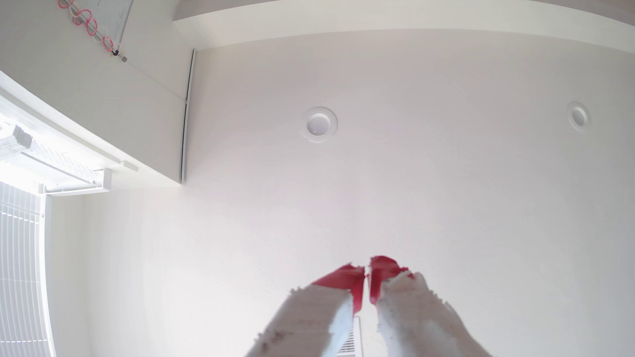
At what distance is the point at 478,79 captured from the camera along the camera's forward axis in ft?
3.640

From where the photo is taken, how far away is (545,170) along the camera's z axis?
3.397 ft

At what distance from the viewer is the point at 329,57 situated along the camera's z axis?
119.1 cm

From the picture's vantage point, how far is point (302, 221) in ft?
3.661

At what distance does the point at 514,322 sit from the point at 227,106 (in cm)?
107.2

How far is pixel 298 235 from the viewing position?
1111 mm

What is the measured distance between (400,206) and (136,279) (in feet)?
2.891

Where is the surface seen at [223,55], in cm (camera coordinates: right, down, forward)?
(-36.5, -43.5, 125.1)

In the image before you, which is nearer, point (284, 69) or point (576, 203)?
point (576, 203)

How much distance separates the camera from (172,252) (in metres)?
1.172

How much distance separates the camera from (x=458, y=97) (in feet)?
3.639

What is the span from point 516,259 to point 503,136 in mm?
352

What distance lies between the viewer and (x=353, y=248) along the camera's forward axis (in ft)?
3.541

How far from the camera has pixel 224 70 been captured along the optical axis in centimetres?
124.1

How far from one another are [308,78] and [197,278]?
2.253ft

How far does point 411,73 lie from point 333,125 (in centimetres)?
28.0

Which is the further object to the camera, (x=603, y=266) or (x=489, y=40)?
(x=489, y=40)

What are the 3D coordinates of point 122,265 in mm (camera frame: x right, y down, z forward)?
(-721, 272, 1203)

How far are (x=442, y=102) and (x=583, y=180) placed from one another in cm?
50.6

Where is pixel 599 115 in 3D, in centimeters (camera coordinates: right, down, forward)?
(86.4, -23.3, 103.0)
